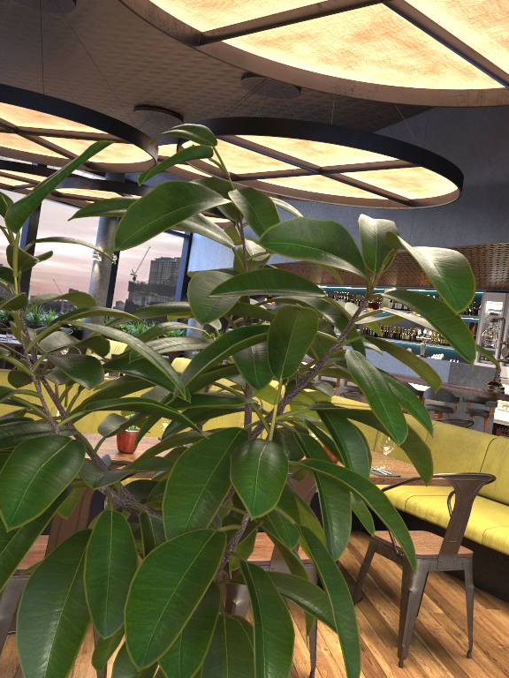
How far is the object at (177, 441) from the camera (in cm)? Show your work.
Opposite edges: (157, 443), (196, 435)
Real size: about 21.7 cm
Size in the image = sqrt((196 - 157)^2 + (443 - 435)^2) = 40 px
Focal length: about 780 px
Depth = focal length * real size / size in the image = 780 * 21.7 / 40 = 423.1 cm
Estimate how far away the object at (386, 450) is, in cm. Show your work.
Opposite edges: (387, 435), (379, 470)
Real size: about 20.1 cm
Size in the image = sqrt((387 - 379)^2 + (470 - 435)^2) = 36 px
Depth = focal length * real size / size in the image = 780 * 20.1 / 36 = 435.5 cm
